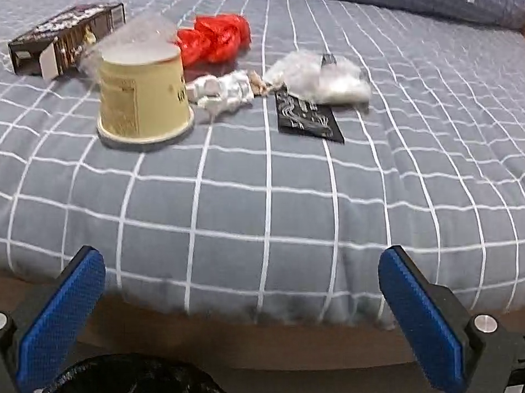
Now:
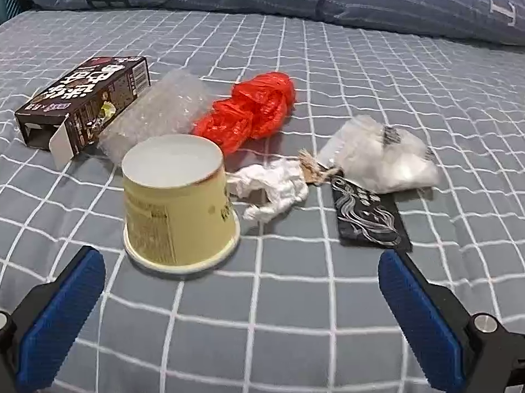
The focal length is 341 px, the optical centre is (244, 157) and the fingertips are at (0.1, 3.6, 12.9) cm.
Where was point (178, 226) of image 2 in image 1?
[142, 99]
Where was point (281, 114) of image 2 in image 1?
[235, 44]
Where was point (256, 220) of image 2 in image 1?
[207, 109]
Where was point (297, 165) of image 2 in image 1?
[245, 74]
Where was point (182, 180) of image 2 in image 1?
[147, 60]
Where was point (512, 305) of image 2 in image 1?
[444, 197]
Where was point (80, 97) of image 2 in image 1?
[66, 28]
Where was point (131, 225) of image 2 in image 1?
[104, 107]
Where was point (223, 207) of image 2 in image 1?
[180, 91]
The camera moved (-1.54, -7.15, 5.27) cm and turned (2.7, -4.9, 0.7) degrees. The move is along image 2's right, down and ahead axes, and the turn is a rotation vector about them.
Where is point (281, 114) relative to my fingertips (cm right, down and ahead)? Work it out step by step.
Same point in image 1: (235, 44)
Lens distortion: too large to triangulate
Depth: about 32.5 cm
Right of the camera = (x - centre x) * depth / focal length = (281 - 244) * 32.5 / 341 = 3.5 cm
Down from the camera = (y - centre y) * depth / focal length = (114 - 157) * 32.5 / 341 = -4.1 cm
From the fingertips = (right, down, depth) - fingertips = (3.5, -4.1, 32.5) - (0.1, 3.6, 12.9) = (3.4, -7.7, 19.6) cm
Would closing now pinch that exact spot? no
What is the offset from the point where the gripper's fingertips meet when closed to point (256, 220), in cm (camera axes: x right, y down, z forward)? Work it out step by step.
Same point in image 1: (207, 109)
Lens distortion: small
Corrected for the turn = (207, 109) rotated by (-2.7, 4.9, -0.7) degrees = (236, 126)
Disparity in y = 126 - 220 = -94 px
Pixels from centre = 126 - 157 = -31 px
Depth = (focal length * move down - pixels from centre * move ahead) / disparity = (341 * (-7.15) - (-31) * 5.27) / (-94) = (-2438.15 - (-163.37)) / (-94) = -2274.78 / (-94) = 24.2 cm
Right of the camera = (x - centre x) * depth / focal length = (256 - 244) * 24.2 / 341 = 0.9 cm
Down from the camera = (y - centre y) * depth / focal length = (220 - 157) * 24.2 / 341 = 4.5 cm
From the fingertips = (right, down, depth) - fingertips = (0.9, 4.5, 24.2) - (0.1, 3.6, 12.9) = (0.8, 0.9, 11.3) cm
Would closing now pinch that exact spot? no
